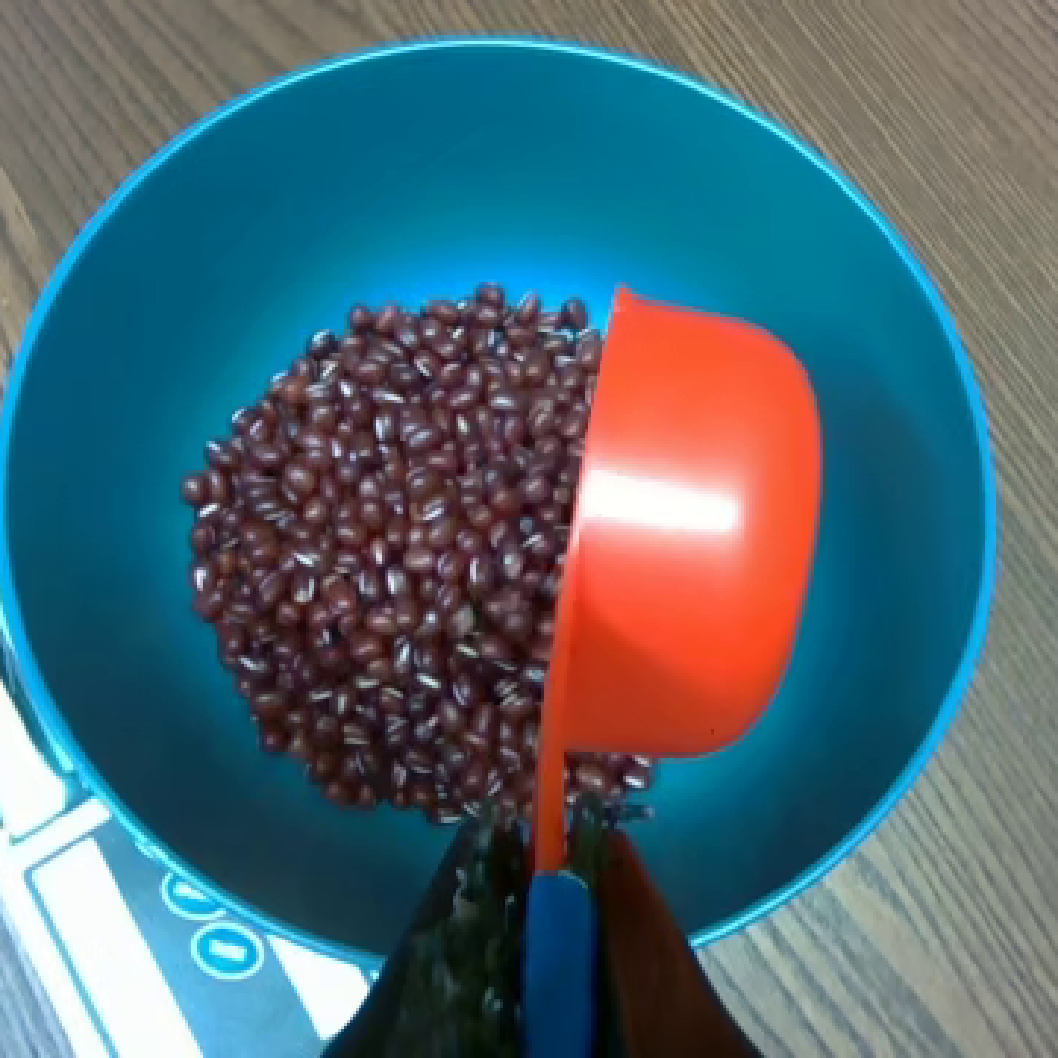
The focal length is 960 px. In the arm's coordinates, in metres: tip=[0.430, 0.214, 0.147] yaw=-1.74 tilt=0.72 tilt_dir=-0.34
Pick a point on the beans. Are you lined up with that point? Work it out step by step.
Beans: pixel (374, 589)
Where the gripper would land, going straight down: (483, 831)
Offset right in the picture ≈ -0.027 m
Offset up in the picture ≈ 0.049 m
Picture right, in the arm's axes = (cos(yaw), sin(yaw)) = (cos(-1.74), sin(-1.74)) = (-0.168, -0.986)
Picture up, in the arm's axes = (-sin(yaw), cos(yaw)) = (0.986, -0.168)
Move = offset right × picture right + offset up × picture up = -0.027 × (-0.168, -0.986) + 0.049 × (0.986, -0.168) = (0.053, 0.018) m
Target = tip + move = (0.430, 0.214) + (0.053, 0.018) = (0.483, 0.232) m
Distance to move = √(0.053² + 0.018²) = 0.056 m
Lined up (within 0.02 m)? 0.056 ≥ 0.02, so no
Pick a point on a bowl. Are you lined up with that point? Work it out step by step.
Bowl: pixel (51, 383)
Where the gripper would land, going straight down: (483, 831)
Offset right in the picture ≈ -0.080 m
Offset up in the picture ≈ 0.074 m
Picture right, in the arm's axes = (cos(yaw), sin(yaw)) = (cos(-1.74), sin(-1.74)) = (-0.168, -0.986)
Picture up, in the arm's axes = (-sin(yaw), cos(yaw)) = (0.986, -0.168)
Move = offset right × picture right + offset up × picture up = -0.080 × (-0.168, -0.986) + 0.074 × (0.986, -0.168) = (0.086, 0.066) m
Target = tip + move = (0.430, 0.214) + (0.086, 0.066) = (0.516, 0.280) m
Distance to move = √(0.086² + 0.066²) = 0.108 m
Lined up (within 0.02 m)? 0.108 ≥ 0.02, so no
